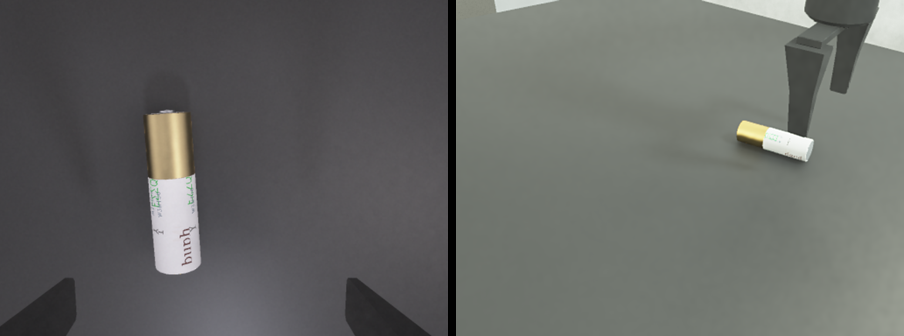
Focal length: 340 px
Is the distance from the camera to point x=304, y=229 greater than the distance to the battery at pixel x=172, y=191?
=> Yes
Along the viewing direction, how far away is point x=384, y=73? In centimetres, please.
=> 16.2
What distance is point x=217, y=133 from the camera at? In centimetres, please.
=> 16.2
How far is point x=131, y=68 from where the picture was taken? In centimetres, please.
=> 15.5
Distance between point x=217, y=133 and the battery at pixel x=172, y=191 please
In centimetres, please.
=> 3.7
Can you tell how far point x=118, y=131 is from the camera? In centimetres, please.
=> 15.9
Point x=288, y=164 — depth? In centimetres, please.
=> 16.7
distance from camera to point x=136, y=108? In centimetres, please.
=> 15.8
